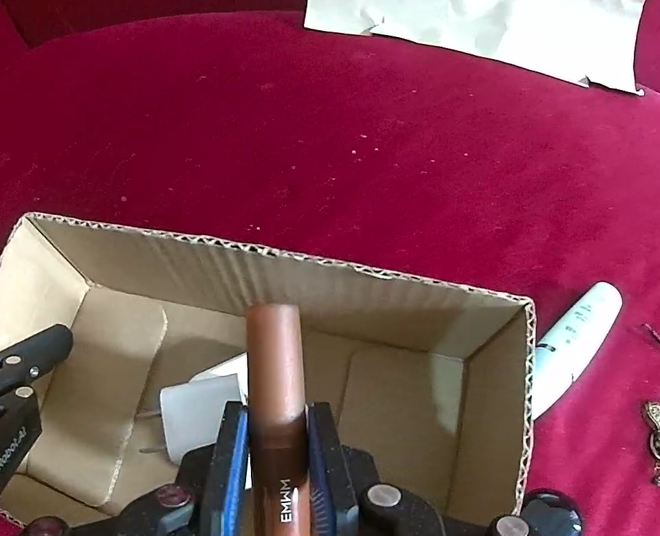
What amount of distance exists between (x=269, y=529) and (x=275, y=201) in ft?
0.572

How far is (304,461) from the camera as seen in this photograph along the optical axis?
0.103 meters

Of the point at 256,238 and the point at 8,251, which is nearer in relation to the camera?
the point at 8,251

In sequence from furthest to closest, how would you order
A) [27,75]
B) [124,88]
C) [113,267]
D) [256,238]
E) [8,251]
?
[27,75] → [124,88] → [256,238] → [113,267] → [8,251]

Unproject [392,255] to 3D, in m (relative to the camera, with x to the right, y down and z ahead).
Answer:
(0.033, -0.006, 0.217)

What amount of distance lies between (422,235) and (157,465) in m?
0.175

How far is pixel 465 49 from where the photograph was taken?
30.3cm

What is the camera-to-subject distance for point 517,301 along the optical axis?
0.133 m

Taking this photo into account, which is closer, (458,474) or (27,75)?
(458,474)

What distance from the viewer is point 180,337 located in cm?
19.4

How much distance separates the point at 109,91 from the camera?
0.291 meters

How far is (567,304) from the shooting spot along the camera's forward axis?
0.205 meters

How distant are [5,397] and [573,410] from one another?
9.93 inches

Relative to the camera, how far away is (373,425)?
0.176 metres

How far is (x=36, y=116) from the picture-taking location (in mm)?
284

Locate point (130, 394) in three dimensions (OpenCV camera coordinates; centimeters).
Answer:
(-9.4, 6.0, 17.9)

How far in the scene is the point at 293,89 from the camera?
0.909 ft

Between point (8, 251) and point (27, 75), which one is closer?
point (8, 251)

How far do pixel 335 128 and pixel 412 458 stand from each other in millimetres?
195

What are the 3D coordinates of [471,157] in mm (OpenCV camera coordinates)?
(90, -70, 249)

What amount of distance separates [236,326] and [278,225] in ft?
0.201

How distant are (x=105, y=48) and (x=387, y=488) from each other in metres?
0.426

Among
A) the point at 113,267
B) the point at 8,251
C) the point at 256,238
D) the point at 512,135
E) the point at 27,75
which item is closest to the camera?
the point at 8,251
